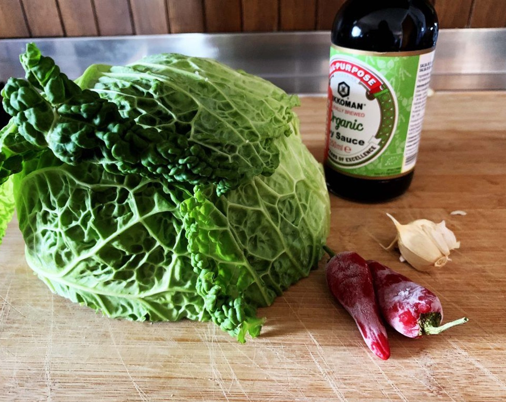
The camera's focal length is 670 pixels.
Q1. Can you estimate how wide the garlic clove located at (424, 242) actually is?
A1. Around 2.8 cm

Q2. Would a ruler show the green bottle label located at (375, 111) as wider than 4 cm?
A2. Yes

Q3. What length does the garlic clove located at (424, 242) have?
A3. Around 4.3 cm

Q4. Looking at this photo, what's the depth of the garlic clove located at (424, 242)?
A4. Around 36.5 cm

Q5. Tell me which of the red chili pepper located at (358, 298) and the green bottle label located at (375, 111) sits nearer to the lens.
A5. The red chili pepper

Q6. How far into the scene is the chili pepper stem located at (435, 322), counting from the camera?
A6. Around 32.1 cm

